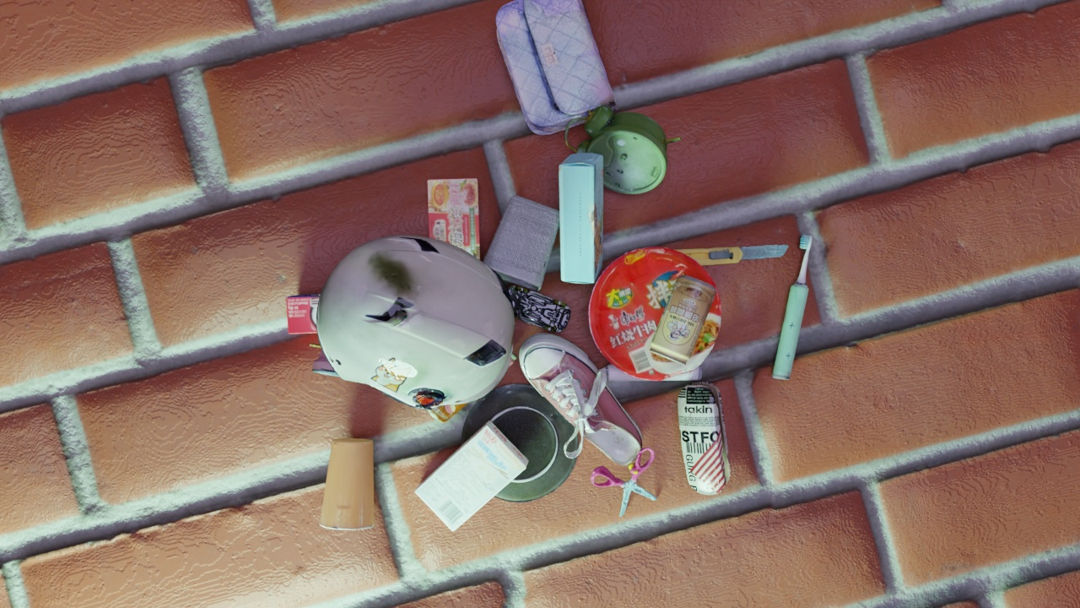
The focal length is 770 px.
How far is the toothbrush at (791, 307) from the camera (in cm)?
116.5
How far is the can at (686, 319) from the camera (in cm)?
107.9
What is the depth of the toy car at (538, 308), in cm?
115.1
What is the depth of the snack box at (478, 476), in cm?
113.4
